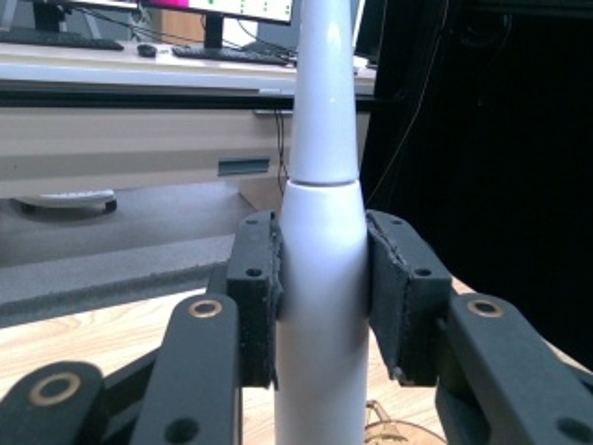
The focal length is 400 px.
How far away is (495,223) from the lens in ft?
4.401

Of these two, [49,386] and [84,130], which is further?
[84,130]

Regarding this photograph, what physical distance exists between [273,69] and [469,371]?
4.743 ft

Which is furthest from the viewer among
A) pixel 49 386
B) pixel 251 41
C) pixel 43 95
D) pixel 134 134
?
pixel 251 41

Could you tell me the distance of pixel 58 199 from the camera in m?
1.574

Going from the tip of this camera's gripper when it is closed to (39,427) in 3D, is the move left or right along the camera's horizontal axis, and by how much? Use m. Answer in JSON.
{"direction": "left", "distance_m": 0.036}

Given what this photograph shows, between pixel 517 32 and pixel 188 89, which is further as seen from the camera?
pixel 517 32

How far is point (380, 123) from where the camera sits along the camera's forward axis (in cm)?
138.3

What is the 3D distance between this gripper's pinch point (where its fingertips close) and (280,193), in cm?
158.7

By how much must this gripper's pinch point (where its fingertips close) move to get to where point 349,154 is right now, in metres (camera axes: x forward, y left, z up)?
(-0.021, -0.007, 0.022)

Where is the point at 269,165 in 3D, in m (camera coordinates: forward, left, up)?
(1.537, 0.105, 0.217)

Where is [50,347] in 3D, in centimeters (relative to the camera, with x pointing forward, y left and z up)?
(37.5, 23.8, -12.1)

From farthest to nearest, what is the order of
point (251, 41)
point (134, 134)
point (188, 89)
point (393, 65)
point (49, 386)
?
point (251, 41) > point (393, 65) > point (134, 134) > point (188, 89) > point (49, 386)

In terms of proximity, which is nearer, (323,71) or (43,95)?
(323,71)

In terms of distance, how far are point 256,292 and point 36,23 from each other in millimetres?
1760

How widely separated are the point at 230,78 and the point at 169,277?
70.1 cm

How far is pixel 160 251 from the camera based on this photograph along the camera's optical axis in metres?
1.519

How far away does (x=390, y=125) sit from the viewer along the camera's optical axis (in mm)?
1402

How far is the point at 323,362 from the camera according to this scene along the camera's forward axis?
0.095 metres

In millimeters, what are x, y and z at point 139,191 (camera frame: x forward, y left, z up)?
(1939, 774, 151)

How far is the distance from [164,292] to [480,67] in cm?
127.0

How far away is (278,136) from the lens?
1.494m

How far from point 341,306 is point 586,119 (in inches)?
49.06

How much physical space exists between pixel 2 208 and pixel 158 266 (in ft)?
2.599

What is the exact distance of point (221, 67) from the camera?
1306 mm

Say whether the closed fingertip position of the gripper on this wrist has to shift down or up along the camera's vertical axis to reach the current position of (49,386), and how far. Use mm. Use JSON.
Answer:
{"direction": "down", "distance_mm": 16}

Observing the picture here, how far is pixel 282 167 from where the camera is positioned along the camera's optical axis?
1575 millimetres
